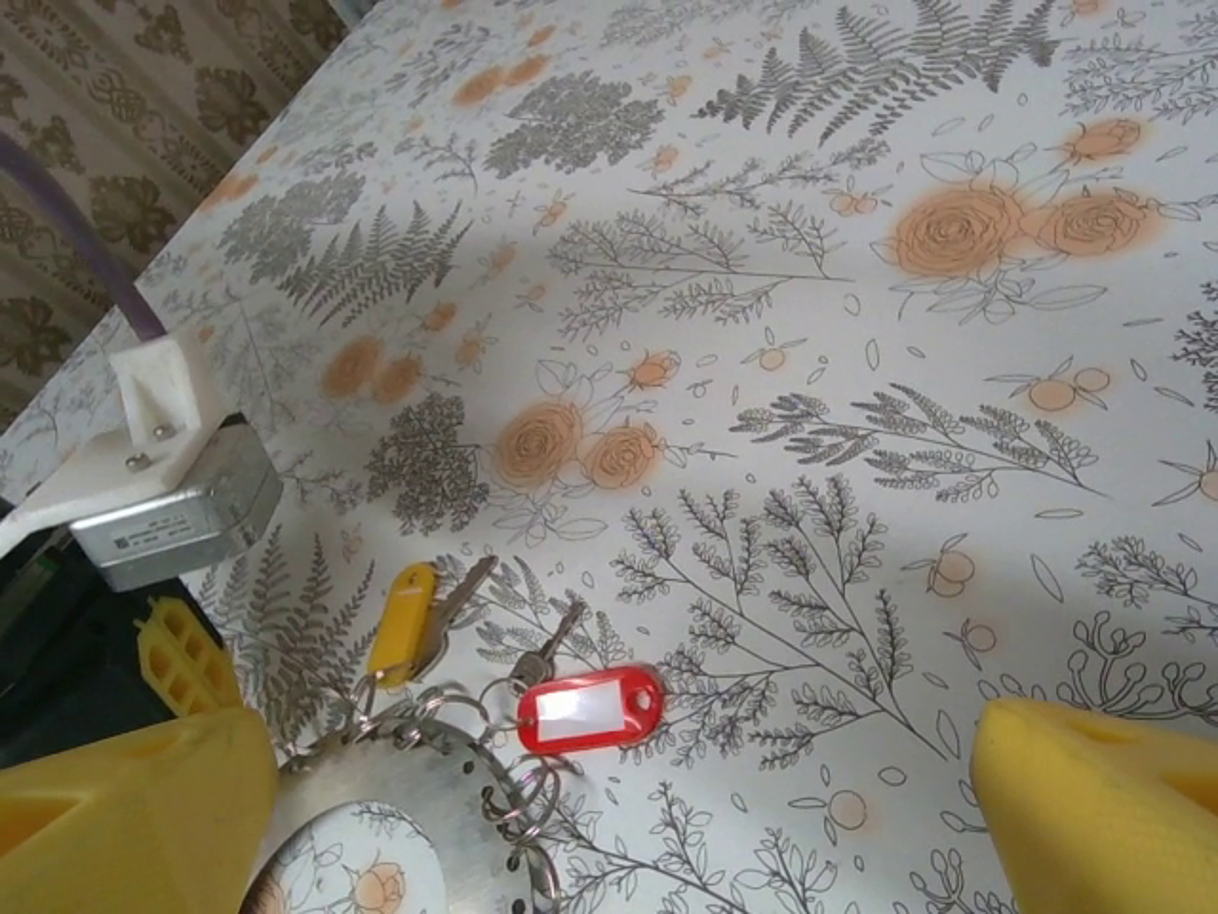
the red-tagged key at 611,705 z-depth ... 8.8 inches.
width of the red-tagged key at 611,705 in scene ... 0.8 inches.
